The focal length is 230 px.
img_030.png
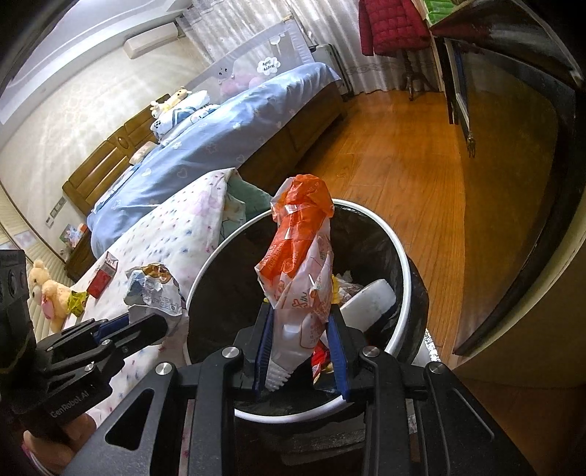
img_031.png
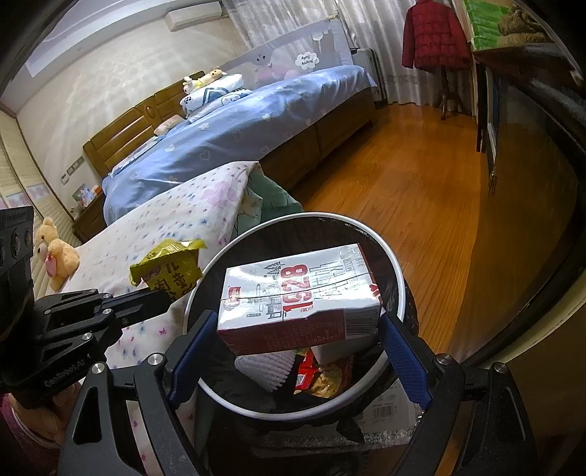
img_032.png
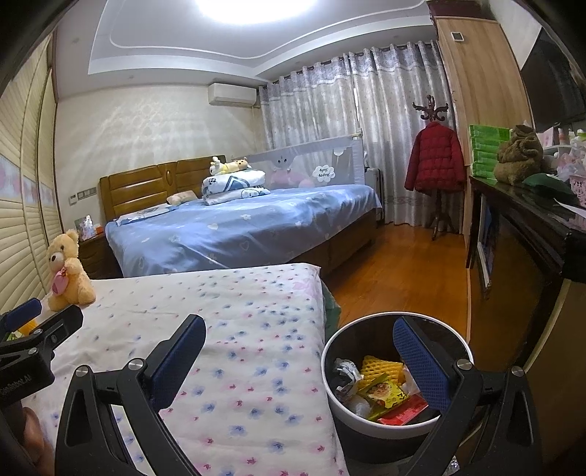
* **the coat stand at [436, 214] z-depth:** 1.934 metres
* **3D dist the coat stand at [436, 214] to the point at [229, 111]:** 3.032 metres
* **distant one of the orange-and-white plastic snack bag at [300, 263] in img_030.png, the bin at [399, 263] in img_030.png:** The bin
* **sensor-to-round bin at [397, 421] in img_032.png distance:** 0.195 metres
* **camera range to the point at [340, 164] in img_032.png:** 1.942 metres
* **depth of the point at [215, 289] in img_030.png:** 0.232 metres
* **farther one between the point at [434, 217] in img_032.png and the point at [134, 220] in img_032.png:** The point at [434, 217] in img_032.png
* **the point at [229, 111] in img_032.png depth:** 2.761 metres
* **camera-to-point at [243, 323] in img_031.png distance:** 0.107 metres
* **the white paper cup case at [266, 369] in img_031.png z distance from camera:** 0.216 metres
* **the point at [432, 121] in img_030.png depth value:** 1.077 metres
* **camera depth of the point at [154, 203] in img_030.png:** 0.599 metres
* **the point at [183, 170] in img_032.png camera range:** 2.386 metres
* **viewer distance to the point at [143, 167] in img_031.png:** 0.589 metres
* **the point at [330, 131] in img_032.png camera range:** 2.542 metres
